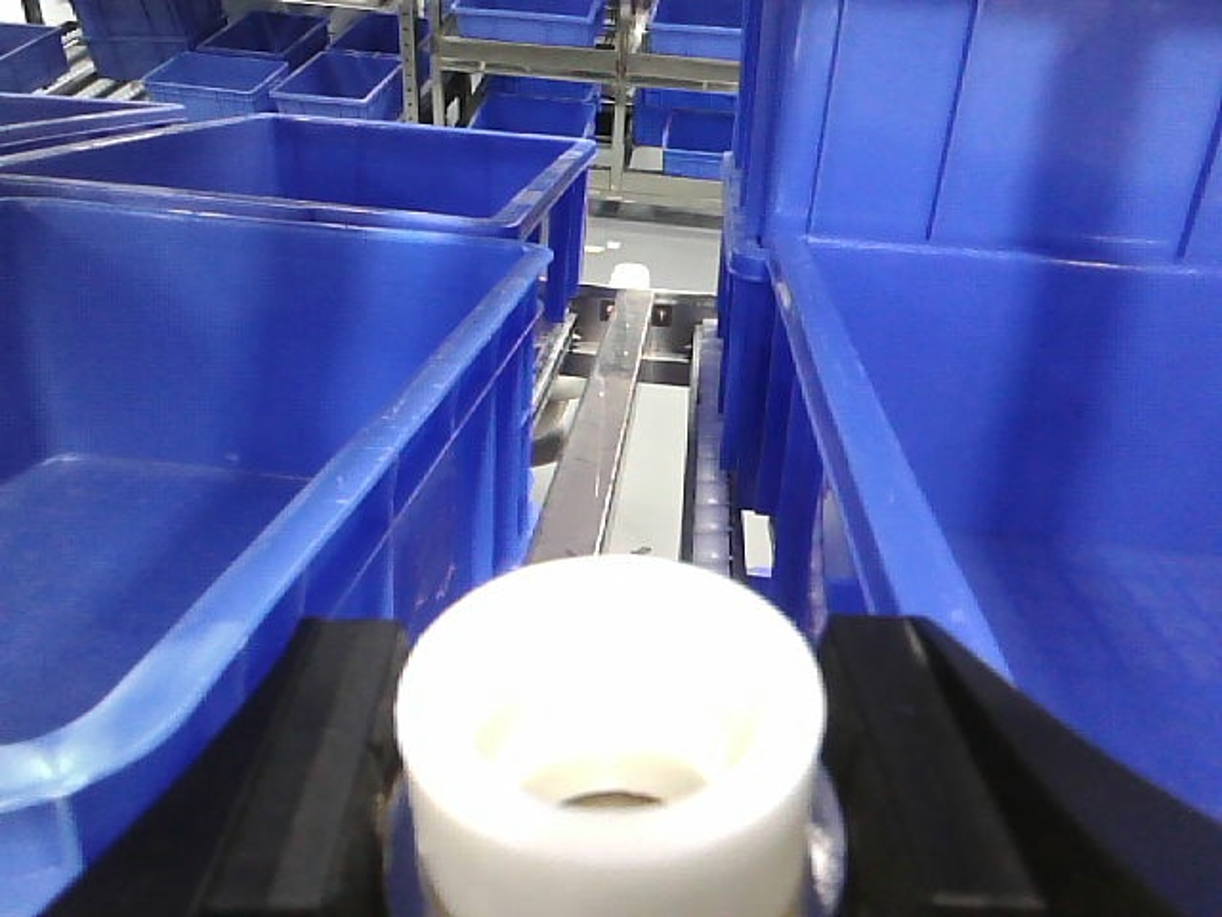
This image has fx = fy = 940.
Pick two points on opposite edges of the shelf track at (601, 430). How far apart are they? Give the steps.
Physical span ≈ 3.8 cm
Endpoints: (574, 422), (625, 438)
Span in the image = √((625 - 574)² + (438 - 422)²) = 53 px
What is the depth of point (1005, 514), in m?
0.546
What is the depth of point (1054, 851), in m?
0.073
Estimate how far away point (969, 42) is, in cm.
47.6
